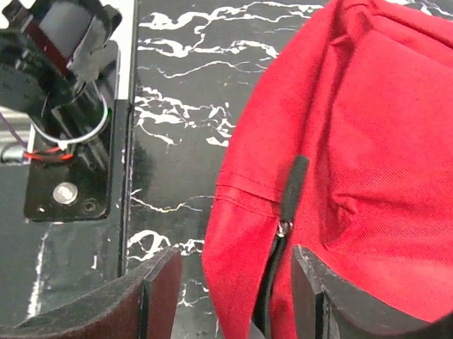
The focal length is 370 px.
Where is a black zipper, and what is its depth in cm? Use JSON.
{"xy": [294, 181], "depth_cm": 25.1}
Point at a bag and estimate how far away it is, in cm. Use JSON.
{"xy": [378, 103], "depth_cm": 27.8}
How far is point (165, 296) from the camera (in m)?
0.12
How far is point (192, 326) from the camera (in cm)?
29.8
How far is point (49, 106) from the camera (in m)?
0.27
